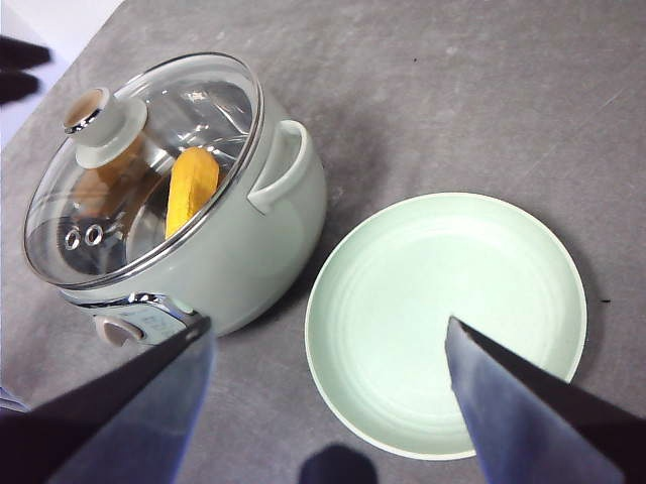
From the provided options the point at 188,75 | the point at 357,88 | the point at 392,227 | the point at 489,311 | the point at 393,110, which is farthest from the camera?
the point at 357,88

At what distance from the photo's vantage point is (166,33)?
0.844 metres

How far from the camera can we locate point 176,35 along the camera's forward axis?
0.818 m

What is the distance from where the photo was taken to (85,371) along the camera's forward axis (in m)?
0.480

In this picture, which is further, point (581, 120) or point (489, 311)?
point (581, 120)

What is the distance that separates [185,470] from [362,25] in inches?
21.16

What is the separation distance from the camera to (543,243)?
322 millimetres

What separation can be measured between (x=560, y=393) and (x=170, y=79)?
0.431 meters

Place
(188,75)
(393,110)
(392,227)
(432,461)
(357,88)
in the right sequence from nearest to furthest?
1. (432,461)
2. (392,227)
3. (188,75)
4. (393,110)
5. (357,88)

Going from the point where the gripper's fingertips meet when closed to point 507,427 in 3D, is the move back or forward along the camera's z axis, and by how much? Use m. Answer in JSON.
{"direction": "back", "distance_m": 0.037}

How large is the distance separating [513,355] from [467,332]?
0.048 feet

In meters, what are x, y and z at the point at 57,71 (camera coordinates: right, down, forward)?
(-0.587, -0.364, 0.978)

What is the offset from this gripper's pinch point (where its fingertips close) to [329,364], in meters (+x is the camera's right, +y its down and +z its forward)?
(-0.001, 0.071, 0.220)

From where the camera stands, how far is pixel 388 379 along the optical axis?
0.338 meters

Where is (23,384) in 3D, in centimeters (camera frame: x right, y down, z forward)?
(-34.3, 16.1, 50.9)

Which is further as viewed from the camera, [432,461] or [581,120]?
[581,120]

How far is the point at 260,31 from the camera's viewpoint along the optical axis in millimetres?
695

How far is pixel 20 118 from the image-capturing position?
0.925 metres

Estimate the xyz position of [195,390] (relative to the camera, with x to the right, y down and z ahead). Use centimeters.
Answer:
(-3.4, 3.8, 11.4)

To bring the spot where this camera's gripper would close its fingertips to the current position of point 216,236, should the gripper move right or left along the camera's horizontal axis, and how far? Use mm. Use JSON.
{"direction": "left", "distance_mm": 80}

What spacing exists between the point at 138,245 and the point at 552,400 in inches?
17.57

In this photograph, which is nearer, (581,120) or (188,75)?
(581,120)

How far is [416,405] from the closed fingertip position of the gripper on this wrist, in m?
0.216

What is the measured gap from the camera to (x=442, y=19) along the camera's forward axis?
526 millimetres

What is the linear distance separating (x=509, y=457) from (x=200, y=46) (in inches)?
31.29

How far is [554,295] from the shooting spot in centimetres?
31.2

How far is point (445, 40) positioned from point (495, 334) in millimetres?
342
